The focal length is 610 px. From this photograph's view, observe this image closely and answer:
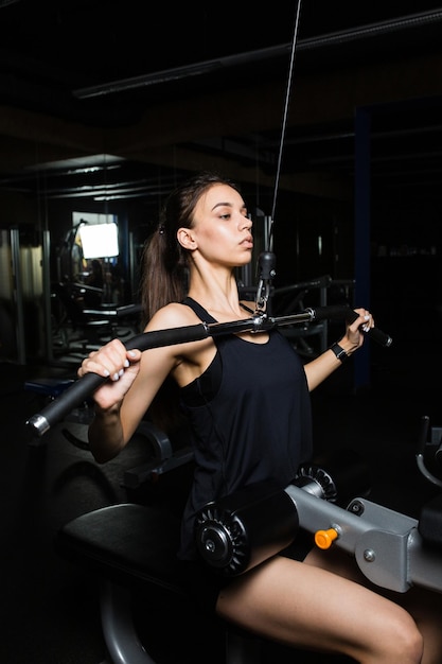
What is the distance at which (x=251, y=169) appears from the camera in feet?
20.1

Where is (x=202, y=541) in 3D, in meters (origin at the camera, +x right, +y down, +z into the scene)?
(-0.03, 0.33, 0.97)

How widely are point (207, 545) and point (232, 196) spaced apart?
2.41 ft

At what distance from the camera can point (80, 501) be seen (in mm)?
2742

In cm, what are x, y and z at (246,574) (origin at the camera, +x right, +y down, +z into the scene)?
(4, 43, 108)

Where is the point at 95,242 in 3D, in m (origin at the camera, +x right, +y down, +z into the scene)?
(-1.33, -0.95, 6.54)

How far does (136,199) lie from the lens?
6484mm

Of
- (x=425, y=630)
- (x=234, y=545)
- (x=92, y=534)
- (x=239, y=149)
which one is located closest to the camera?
(x=234, y=545)

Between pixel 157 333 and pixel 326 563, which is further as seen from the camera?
pixel 326 563

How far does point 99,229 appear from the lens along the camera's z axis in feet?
21.4

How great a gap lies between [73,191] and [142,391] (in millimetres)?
5648

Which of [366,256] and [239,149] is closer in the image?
[366,256]

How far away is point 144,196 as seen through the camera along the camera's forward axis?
6.48m

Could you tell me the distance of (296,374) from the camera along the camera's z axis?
50.6 inches

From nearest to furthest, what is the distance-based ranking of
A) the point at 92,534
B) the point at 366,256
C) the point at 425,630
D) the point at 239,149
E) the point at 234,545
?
the point at 234,545 → the point at 425,630 → the point at 92,534 → the point at 366,256 → the point at 239,149

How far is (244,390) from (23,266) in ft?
19.3

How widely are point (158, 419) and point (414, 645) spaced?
2.39 feet

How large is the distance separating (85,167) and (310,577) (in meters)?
6.12

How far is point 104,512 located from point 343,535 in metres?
0.74

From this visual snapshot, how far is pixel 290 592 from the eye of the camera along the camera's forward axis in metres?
1.04

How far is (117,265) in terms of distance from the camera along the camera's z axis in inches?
261

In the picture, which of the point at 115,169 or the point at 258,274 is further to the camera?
the point at 115,169

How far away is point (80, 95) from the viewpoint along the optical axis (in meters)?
5.02
